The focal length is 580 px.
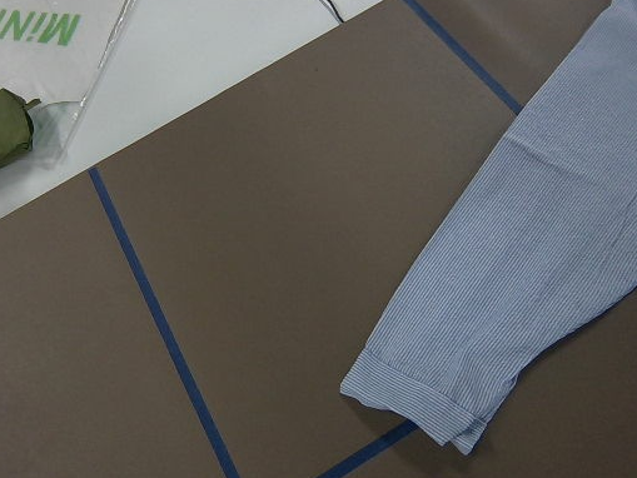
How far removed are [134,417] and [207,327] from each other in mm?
99

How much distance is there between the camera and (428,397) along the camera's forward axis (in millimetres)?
460

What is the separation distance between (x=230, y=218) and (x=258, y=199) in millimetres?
33

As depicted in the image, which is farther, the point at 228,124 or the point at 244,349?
the point at 228,124

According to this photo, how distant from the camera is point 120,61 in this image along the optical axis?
2.729 feet

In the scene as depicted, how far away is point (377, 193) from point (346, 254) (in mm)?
70

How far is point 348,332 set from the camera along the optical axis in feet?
1.678

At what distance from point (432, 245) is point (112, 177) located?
1.129ft

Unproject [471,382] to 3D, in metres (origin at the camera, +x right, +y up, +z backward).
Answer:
(0.121, -0.114, -0.467)

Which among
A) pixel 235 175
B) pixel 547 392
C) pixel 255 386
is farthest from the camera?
pixel 235 175

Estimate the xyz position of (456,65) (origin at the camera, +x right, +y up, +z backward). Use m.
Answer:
(0.144, 0.181, -0.609)

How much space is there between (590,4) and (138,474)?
0.637 meters

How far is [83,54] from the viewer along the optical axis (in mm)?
846

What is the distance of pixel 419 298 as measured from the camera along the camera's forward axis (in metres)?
0.511

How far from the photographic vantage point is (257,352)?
516mm

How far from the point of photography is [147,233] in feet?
1.915

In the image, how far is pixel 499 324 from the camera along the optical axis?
48.5cm

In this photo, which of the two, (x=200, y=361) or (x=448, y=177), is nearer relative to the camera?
(x=200, y=361)

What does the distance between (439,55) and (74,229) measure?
42.4 centimetres

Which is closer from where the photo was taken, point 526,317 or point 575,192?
point 526,317

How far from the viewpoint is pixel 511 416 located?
0.464 meters

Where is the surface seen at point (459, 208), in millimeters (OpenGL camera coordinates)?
(130, 28, -539)

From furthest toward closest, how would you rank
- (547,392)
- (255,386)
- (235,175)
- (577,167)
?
(235,175) → (577,167) → (255,386) → (547,392)
